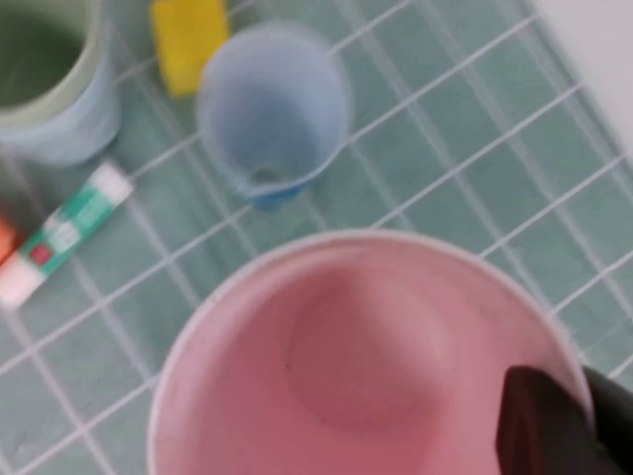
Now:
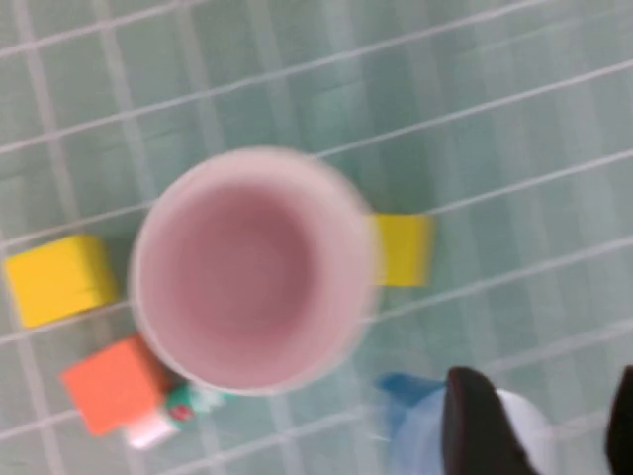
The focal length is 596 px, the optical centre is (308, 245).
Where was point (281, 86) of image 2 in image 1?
out of view
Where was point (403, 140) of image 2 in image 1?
out of view
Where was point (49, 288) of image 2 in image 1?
out of view
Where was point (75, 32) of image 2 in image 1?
out of view
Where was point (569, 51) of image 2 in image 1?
out of view
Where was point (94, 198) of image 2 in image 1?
out of view
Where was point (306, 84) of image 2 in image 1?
out of view
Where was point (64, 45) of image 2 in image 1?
out of view
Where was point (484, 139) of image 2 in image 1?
out of view
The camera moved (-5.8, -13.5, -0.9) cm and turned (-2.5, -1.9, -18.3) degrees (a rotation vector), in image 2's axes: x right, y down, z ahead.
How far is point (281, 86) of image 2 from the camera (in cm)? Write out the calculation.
Same point in image 1: out of view, so can't triangulate
Depth ≈ 35.5 cm
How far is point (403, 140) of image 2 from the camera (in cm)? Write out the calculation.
Same point in image 1: out of view, so can't triangulate
Depth ≈ 36.4 cm
